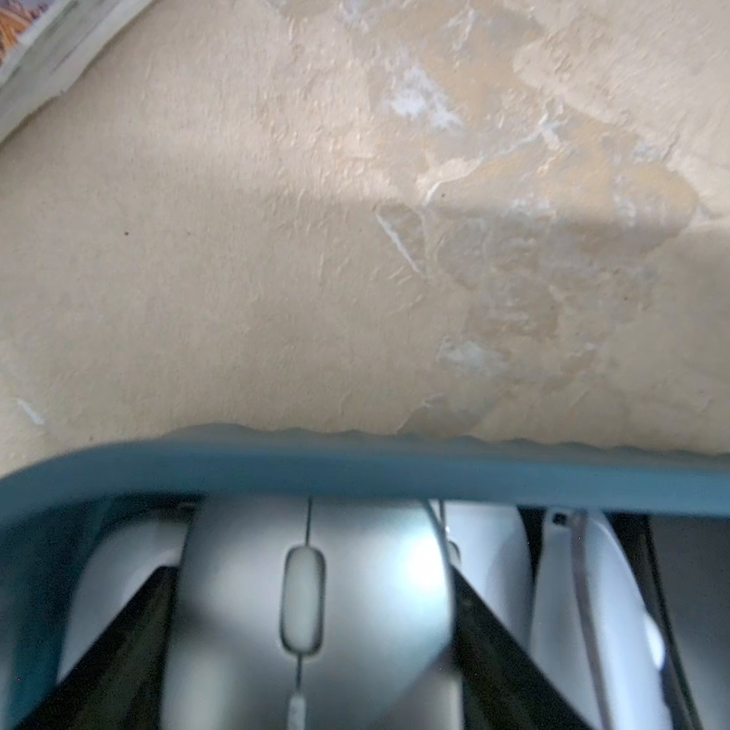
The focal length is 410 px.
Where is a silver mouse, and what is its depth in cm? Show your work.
Position in the image: (336, 629)
Opposite edges: (173, 613), (453, 613)
Apparent size = 453 − 173 = 280 px
Real size ≈ 4.7 cm
Depth = focal length × real size ÷ apparent size = 410 × 4.7 ÷ 280 = 6.9 cm
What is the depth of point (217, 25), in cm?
9.9
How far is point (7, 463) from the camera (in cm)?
10.5
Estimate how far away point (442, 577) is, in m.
0.070
